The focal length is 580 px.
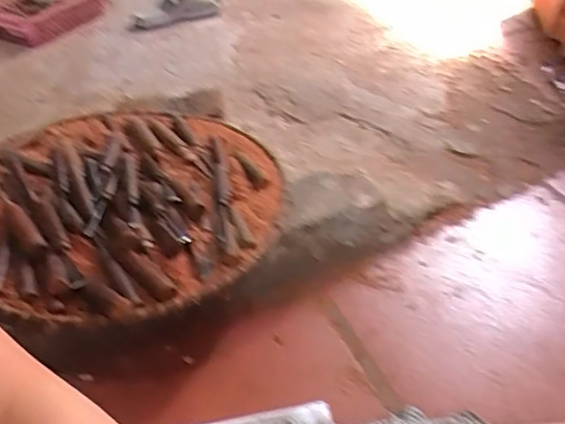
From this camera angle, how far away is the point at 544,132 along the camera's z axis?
1.27 meters

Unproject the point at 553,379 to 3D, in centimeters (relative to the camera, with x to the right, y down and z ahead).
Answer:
(35.3, 21.9, 78.3)

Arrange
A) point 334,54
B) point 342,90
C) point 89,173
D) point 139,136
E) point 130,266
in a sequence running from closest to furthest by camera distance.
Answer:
1. point 130,266
2. point 89,173
3. point 139,136
4. point 342,90
5. point 334,54

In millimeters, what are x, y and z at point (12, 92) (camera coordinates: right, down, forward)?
(-590, -261, 1238)

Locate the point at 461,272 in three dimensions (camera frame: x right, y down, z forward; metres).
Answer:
(0.283, 0.096, 0.940)

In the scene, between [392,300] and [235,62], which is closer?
[392,300]

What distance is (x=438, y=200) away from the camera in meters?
1.02

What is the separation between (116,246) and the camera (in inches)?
30.24

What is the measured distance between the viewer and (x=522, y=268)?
945mm

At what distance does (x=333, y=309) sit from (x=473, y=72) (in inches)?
33.08

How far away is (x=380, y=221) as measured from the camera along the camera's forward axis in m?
0.94

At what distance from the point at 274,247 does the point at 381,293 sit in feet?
0.62

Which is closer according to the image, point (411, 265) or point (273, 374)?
point (273, 374)

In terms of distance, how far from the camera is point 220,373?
2.663ft

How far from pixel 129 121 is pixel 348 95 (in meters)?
0.49

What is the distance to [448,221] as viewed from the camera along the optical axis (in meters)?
1.02

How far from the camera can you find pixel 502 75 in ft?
4.77

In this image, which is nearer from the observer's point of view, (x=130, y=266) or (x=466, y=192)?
(x=130, y=266)

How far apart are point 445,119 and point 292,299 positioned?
643 millimetres

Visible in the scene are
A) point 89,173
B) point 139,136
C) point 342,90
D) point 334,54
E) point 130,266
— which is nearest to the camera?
point 130,266

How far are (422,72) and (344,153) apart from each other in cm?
43.0

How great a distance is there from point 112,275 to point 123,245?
0.206ft

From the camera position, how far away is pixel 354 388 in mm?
764
